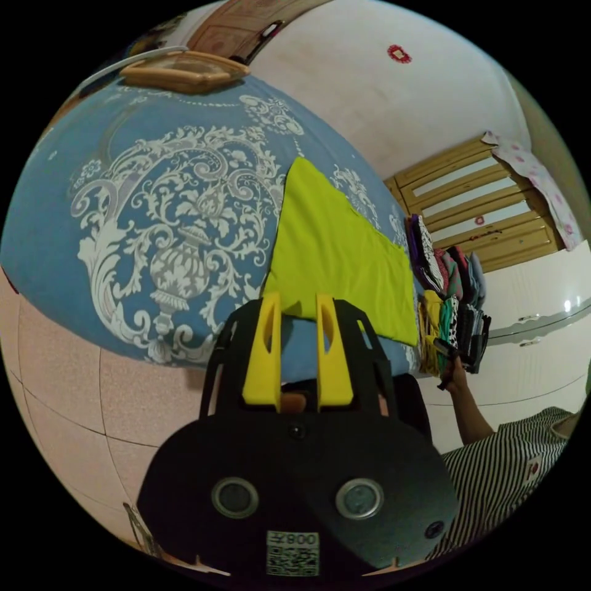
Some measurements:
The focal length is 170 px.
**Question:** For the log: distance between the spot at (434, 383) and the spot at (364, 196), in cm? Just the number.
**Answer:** 179.1

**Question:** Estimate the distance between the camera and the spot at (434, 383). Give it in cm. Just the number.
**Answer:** 127.5

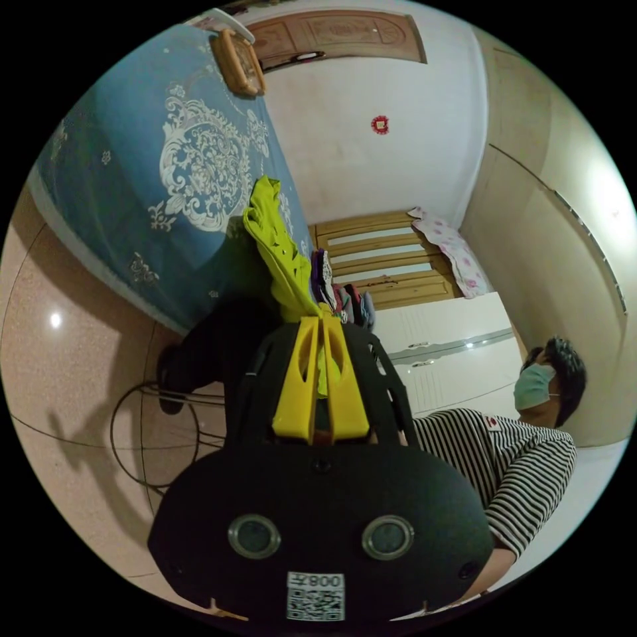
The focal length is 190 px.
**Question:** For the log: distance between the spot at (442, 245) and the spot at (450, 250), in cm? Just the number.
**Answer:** 15.5

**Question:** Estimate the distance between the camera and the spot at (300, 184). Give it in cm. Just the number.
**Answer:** 238.7

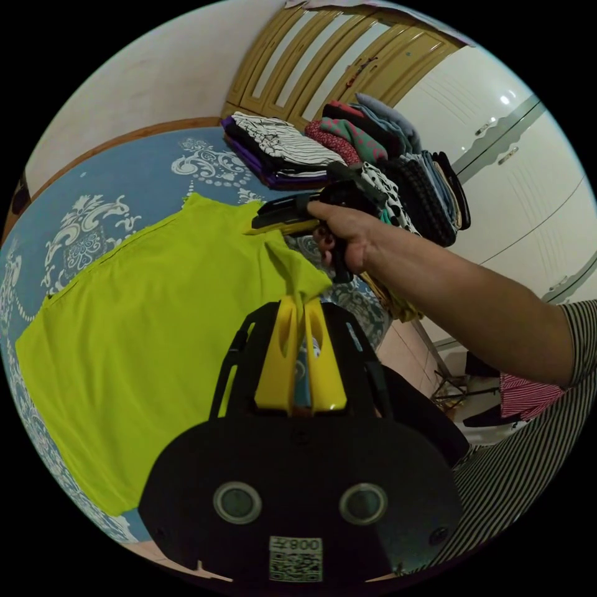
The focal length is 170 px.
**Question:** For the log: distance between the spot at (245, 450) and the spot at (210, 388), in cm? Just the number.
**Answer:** 20.9

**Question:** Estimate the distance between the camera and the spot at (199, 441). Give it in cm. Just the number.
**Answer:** 4.2

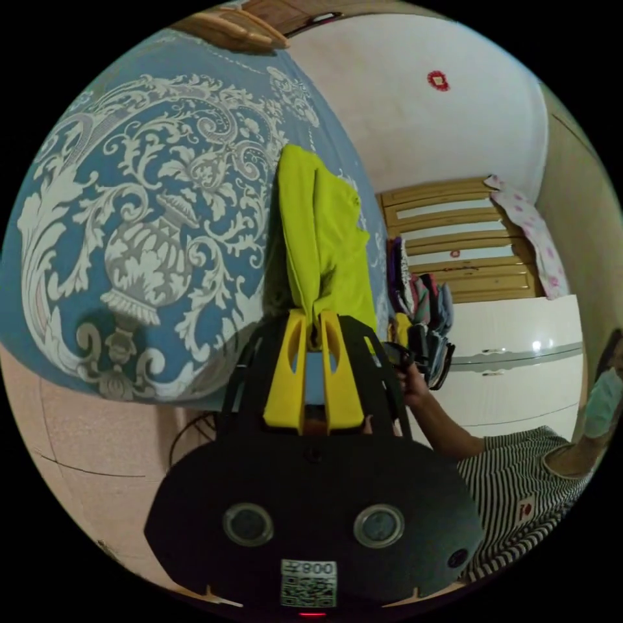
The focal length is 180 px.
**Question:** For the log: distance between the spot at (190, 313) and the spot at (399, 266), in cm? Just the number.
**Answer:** 103.5

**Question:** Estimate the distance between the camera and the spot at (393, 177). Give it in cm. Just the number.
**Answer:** 210.6

